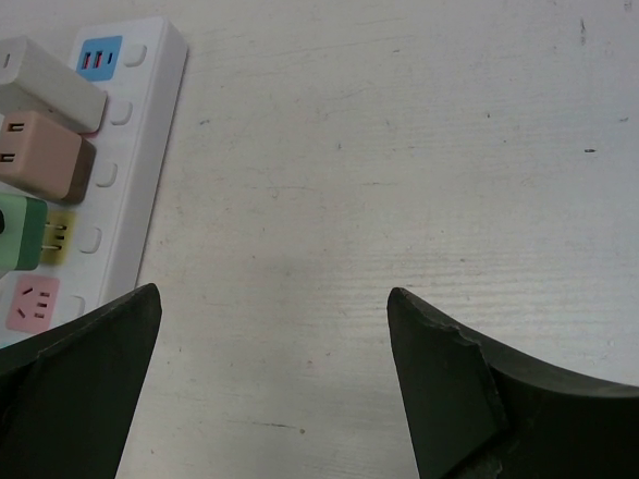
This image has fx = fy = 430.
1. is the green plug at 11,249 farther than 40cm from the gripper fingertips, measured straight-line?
no
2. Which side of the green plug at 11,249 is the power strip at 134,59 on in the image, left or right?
right
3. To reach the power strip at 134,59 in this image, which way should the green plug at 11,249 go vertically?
up
